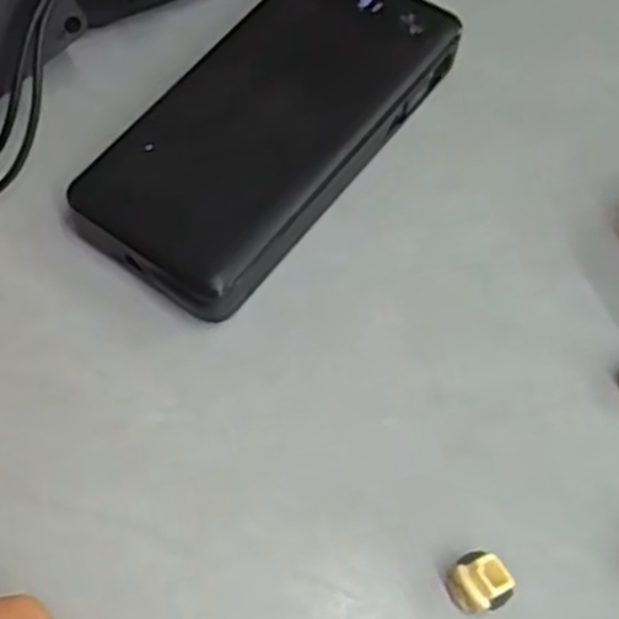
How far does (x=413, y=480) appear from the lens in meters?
0.29

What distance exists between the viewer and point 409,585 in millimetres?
279

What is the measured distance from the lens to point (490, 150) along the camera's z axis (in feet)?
1.19

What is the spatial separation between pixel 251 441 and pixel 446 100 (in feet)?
0.54

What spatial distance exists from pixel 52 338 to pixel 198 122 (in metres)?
0.10

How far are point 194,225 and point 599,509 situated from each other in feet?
0.51

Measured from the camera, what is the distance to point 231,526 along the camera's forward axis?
0.28m

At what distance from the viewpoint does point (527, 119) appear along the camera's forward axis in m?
0.37

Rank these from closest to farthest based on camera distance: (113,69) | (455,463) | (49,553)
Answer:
(49,553), (455,463), (113,69)

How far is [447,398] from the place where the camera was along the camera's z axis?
1.007 feet

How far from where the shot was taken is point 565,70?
1.266ft

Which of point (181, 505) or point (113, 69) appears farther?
point (113, 69)

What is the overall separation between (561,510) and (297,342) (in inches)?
3.83

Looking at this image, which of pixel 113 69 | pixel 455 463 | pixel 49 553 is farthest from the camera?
pixel 113 69

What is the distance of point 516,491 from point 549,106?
0.16m

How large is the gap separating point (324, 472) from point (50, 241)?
13.2 centimetres

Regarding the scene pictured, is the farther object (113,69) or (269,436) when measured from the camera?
(113,69)

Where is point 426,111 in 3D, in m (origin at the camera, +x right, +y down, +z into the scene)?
(0.045, -0.078, 0.365)

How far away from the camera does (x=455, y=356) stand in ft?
1.03

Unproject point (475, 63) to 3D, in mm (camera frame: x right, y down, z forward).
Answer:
(66, -100, 380)

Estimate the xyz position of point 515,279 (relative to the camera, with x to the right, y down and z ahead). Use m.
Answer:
(0.071, -0.011, 0.334)

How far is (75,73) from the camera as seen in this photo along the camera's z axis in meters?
0.37
